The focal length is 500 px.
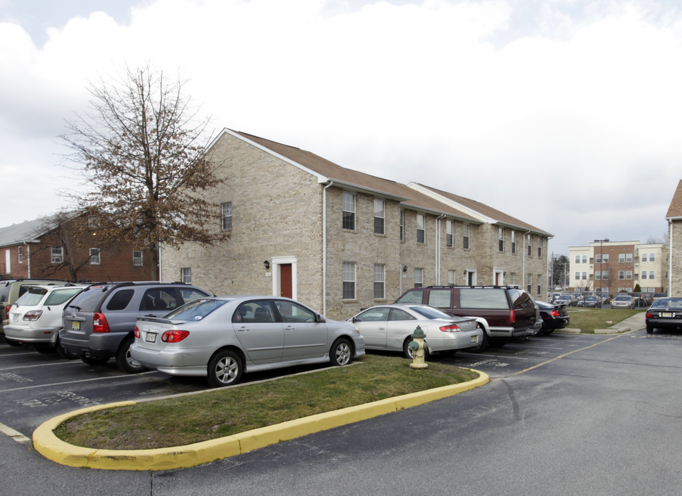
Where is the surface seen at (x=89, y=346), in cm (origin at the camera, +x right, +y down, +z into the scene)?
(-466, 182, 930)

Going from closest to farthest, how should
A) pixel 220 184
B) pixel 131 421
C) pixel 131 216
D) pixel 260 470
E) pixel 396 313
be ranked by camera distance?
pixel 260 470
pixel 131 421
pixel 396 313
pixel 131 216
pixel 220 184

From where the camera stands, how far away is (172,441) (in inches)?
199

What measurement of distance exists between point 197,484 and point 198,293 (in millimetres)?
7331

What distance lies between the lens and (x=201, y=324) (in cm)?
791

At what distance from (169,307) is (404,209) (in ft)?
51.7

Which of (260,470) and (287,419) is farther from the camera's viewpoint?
(287,419)

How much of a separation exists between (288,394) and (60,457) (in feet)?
9.94

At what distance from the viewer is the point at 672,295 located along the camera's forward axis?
30.5 meters

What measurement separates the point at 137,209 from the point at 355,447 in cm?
1610

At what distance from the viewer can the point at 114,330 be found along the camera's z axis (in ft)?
31.0

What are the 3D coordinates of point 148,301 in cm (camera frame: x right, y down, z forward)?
(-396, 110, 1031)

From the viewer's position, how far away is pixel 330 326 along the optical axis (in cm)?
989

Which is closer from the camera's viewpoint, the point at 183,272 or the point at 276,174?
the point at 276,174

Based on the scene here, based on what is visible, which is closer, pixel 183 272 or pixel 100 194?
pixel 100 194

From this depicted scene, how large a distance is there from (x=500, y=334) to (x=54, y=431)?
437 inches

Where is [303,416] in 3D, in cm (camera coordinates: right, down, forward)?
(-46, 208, 620)

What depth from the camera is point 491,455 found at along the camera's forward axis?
203 inches

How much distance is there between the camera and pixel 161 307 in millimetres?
10555

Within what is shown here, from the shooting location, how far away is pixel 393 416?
6871mm

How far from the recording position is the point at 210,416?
19.3 feet

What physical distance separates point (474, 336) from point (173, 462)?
28.6 ft

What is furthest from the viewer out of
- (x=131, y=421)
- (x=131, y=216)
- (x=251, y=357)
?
(x=131, y=216)
